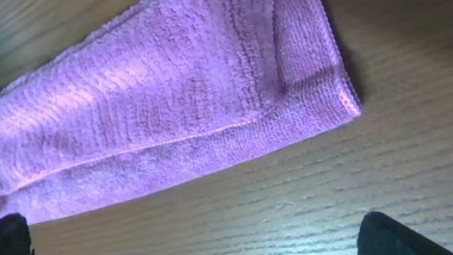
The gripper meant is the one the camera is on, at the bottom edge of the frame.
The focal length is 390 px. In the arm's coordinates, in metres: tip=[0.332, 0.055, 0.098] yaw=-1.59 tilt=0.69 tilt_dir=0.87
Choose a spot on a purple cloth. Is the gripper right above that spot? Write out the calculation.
Purple cloth: pixel (204, 82)
Where the gripper would land: (312, 172)
Offset right in the picture ≈ -0.051 m
Offset up in the picture ≈ 0.043 m
Picture right, in the arm's axes = (cos(yaw), sin(yaw)) = (cos(-1.59), sin(-1.59)) = (-0.019, -1.000)
Picture up, in the arm's axes = (-sin(yaw), cos(yaw)) = (1.000, -0.019)
Move = offset right × picture right + offset up × picture up = -0.051 × (-0.019, -1.000) + 0.043 × (1.000, -0.019) = (0.044, 0.050) m
Goal = tip + move = (0.332, 0.055) + (0.044, 0.050) = (0.376, 0.105) m
Length of the move = √(0.044² + 0.050²) = 0.067 m
Lined up (within 0.02 m)? 0.067 ≥ 0.02, so no
